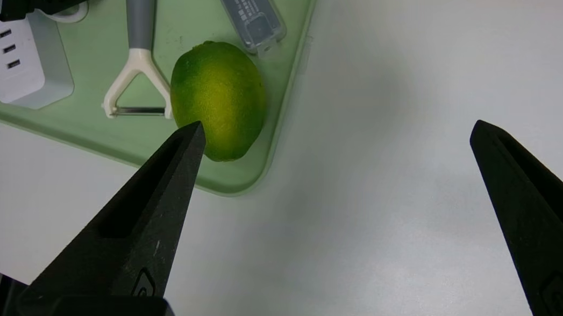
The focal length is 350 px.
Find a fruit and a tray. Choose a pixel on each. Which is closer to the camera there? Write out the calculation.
Fruit: at (216, 83), depth ≈ 22.4 cm
Tray: at (125, 138), depth ≈ 30.5 cm
Depths: 22.4 < 30.5
Closer to the camera: fruit
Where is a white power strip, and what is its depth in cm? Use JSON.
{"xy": [22, 43], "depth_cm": 29.1}
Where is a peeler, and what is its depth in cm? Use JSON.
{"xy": [137, 34], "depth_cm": 28.8}
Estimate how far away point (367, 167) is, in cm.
26.6
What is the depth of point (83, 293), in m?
0.062
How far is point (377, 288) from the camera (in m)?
0.262
